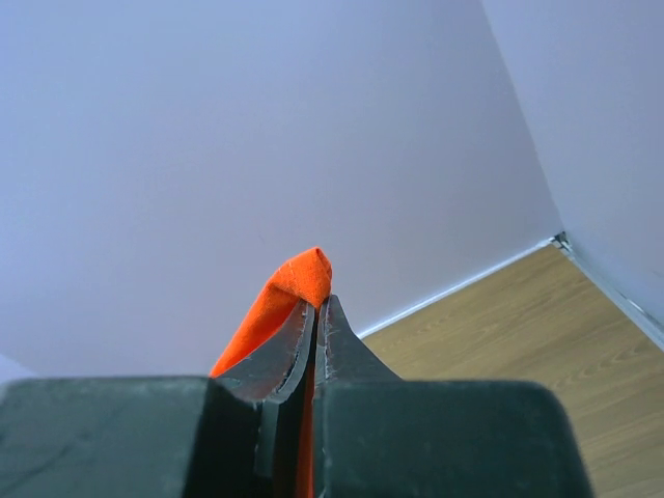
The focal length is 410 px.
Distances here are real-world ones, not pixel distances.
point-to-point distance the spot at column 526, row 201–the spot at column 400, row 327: 36.9 cm.
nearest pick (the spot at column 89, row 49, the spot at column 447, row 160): The spot at column 89, row 49.
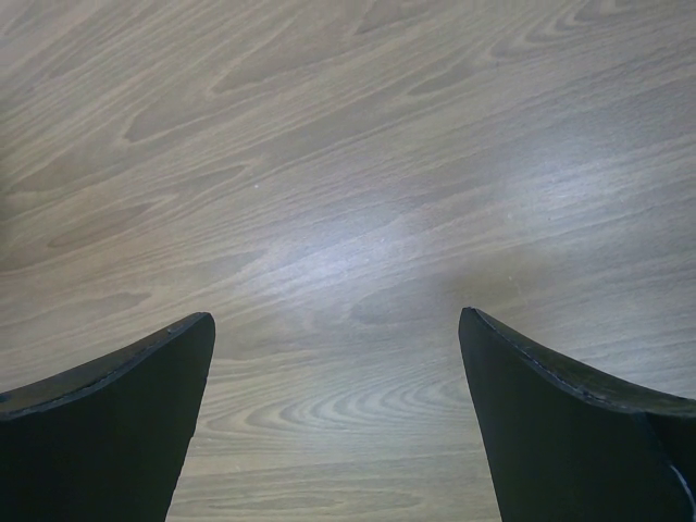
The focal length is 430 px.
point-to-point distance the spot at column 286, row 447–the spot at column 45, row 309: 31.4 cm.
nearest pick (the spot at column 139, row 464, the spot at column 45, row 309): The spot at column 139, row 464.
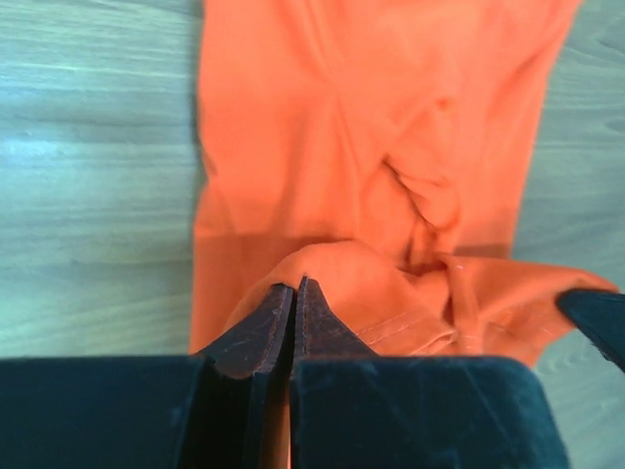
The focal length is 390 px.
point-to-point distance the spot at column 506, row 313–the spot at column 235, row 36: 20.3 cm.
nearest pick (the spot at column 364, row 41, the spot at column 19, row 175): The spot at column 19, row 175.
